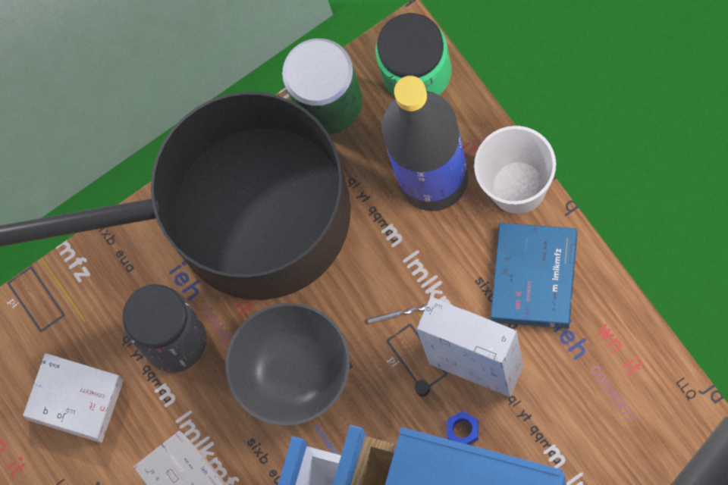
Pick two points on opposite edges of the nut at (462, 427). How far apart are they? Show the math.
Actual span ~ 3.2 cm
Endpoints: (447, 427), (478, 427)
Apparent span = 478 - 447 = 31 px
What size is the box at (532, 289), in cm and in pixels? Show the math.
Actual span ~ 10.7 cm
Endpoints: (529, 325), (538, 226)
Apparent span = sqrt((538 - 529)**2 + (325 - 226)**2) = 99 px
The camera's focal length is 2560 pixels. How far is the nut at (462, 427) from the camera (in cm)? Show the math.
Depth = focal length * actual span / apparent span = 2560 * 3.2 / 31 = 264.3 cm
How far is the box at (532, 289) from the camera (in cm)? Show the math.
Depth = focal length * actual span / apparent span = 2560 * 10.7 / 99 = 276.7 cm
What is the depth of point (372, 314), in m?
2.724
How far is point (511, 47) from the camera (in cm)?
368.7
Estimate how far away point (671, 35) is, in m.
3.667
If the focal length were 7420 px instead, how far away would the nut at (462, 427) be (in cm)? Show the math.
Depth = focal length * actual span / apparent span = 7420 * 3.2 / 31 = 765.9 cm
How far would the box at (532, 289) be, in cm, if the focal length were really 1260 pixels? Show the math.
Depth = focal length * actual span / apparent span = 1260 * 10.7 / 99 = 136.2 cm
